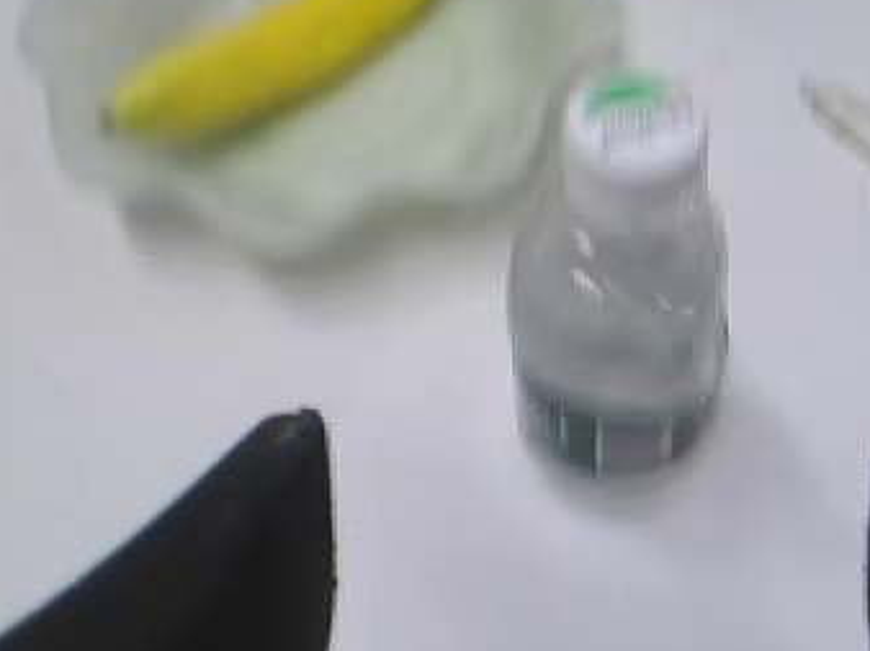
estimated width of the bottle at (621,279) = 5.4 cm
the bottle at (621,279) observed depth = 29.4 cm
